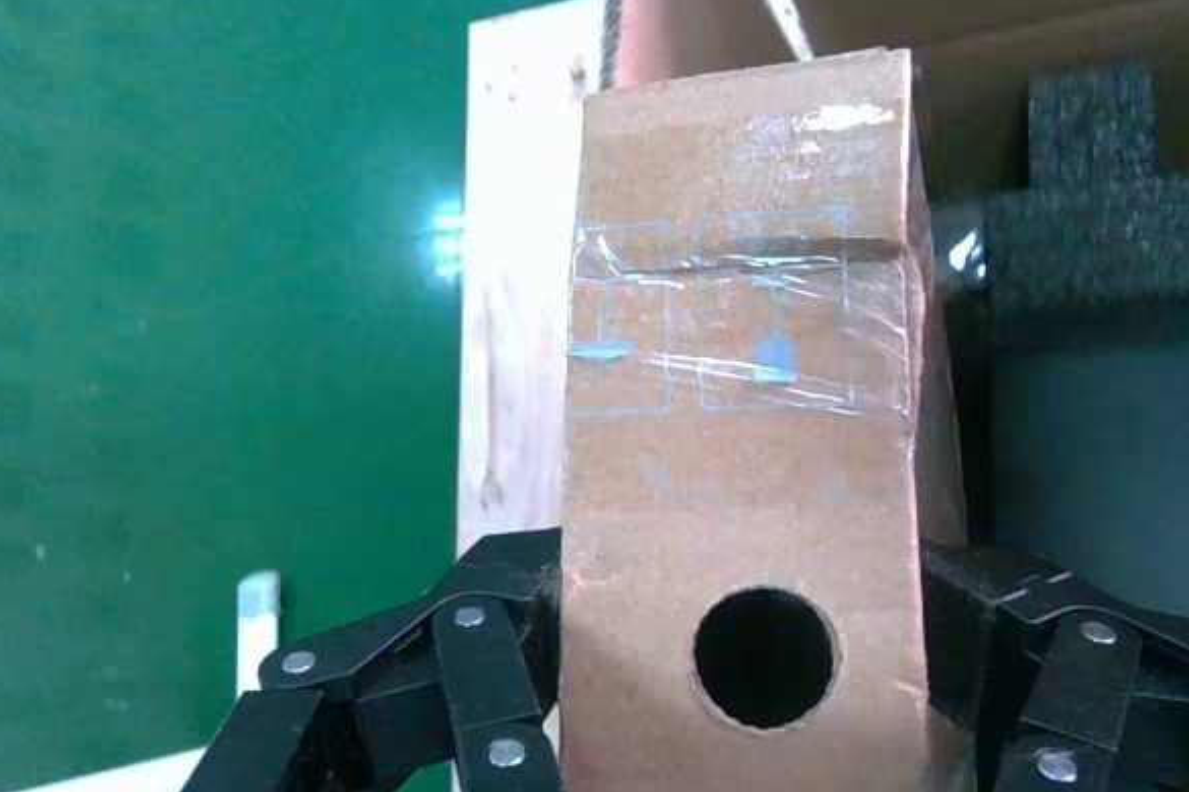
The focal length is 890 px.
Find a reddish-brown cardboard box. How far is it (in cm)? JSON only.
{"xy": [771, 431], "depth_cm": 13.2}
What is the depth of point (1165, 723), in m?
0.110
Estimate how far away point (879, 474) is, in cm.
12.8
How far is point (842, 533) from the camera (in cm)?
12.8
